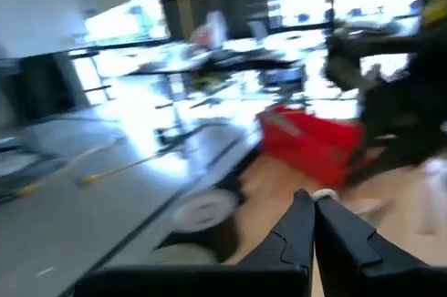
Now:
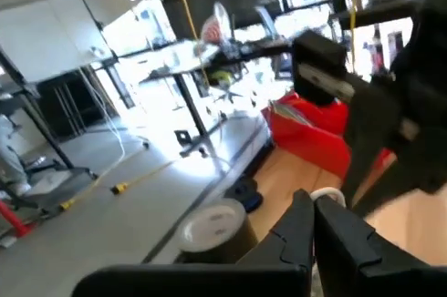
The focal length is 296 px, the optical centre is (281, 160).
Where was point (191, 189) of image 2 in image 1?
[164, 188]
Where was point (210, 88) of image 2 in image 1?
[195, 92]
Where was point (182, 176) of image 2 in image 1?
[158, 174]
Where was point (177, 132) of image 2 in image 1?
[158, 130]
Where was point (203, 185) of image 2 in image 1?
[177, 185]
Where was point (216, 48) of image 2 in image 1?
[208, 53]
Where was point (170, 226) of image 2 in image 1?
[138, 223]
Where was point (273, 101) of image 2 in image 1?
[267, 108]
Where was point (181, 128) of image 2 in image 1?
[162, 127]
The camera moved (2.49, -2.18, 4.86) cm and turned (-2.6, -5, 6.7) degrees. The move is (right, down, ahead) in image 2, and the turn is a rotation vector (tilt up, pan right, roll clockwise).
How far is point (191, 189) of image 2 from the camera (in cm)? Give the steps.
In image 1: (164, 188)
Lens distortion: small
Without the rotation = (164, 188) rotated by (2.6, 5, -6.7) degrees = (196, 185)
Disparity in x = 196 − 191 = 5 px, too small to triangulate
Estimated depth ≈ 231.0 cm
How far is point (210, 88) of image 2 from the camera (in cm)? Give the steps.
In image 1: (195, 92)
Lens distortion: small
Without the rotation = (195, 92) rotated by (2.6, 5, -6.7) degrees = (214, 88)
Disparity in x = 214 − 210 = 4 px, too small to triangulate
Estimated depth ≈ 356.0 cm
